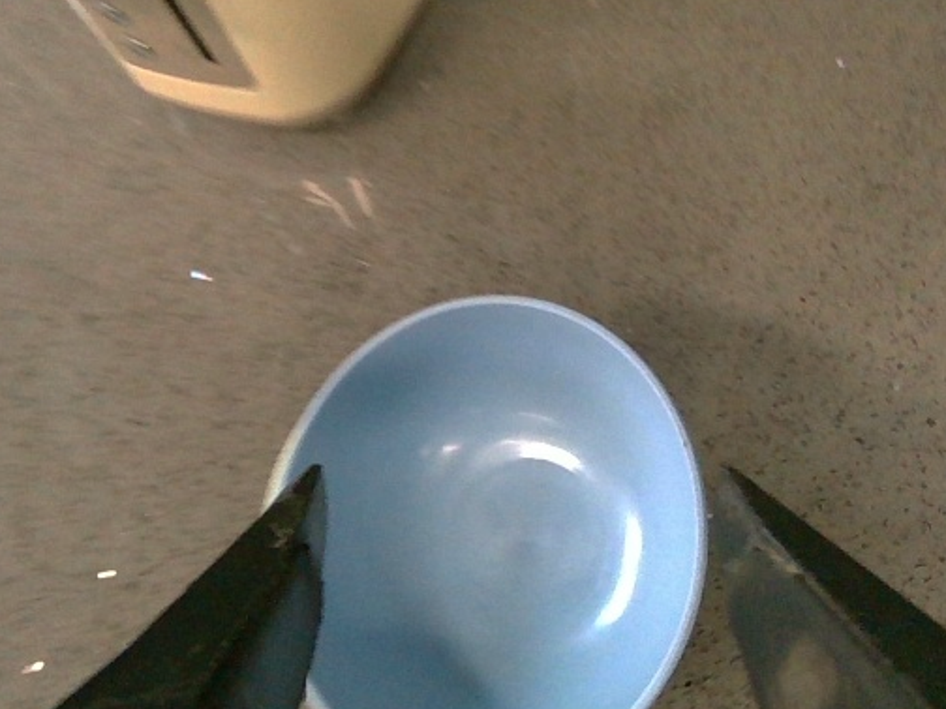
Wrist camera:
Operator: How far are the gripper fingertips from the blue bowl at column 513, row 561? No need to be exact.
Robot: ~17 cm
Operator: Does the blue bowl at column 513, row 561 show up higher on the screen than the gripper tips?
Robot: no
